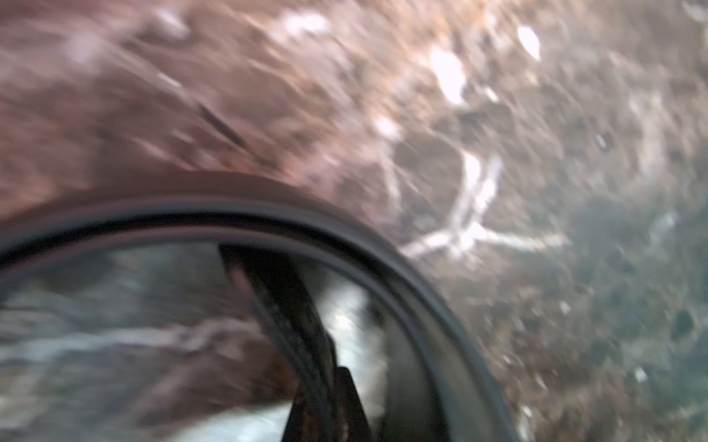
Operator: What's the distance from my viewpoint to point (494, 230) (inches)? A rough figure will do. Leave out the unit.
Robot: 4
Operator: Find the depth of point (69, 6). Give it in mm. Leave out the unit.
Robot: 58
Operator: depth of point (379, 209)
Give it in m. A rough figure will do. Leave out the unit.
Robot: 0.09
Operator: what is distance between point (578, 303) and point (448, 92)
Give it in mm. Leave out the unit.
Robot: 99
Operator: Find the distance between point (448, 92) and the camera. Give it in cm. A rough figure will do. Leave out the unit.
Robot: 9
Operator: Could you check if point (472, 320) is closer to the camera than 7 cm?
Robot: No.
